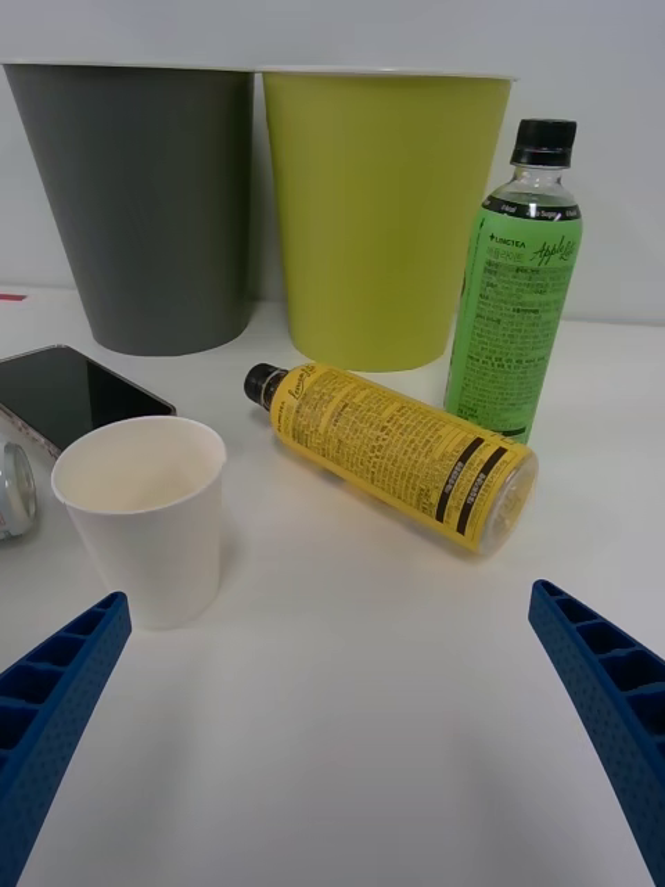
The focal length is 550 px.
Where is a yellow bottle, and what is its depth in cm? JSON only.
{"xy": [395, 451], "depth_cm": 29.6}
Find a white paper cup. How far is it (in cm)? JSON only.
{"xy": [146, 520], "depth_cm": 21.0}
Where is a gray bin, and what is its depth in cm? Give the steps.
Pixel: (146, 209)
Edge pixels: (128, 67), (129, 354)
Span in pixels = sqrt((129 - 128)^2 + (354 - 67)^2) = 287 px
True span ≈ 23.1 cm
Depth = focal length * true span / span in pixels = 550 * 23.1 / 287 = 44.3 cm
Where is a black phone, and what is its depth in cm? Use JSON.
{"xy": [71, 395], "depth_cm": 37.7}
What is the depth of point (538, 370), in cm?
34.3
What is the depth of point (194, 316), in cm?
49.7
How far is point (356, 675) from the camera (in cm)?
24.5
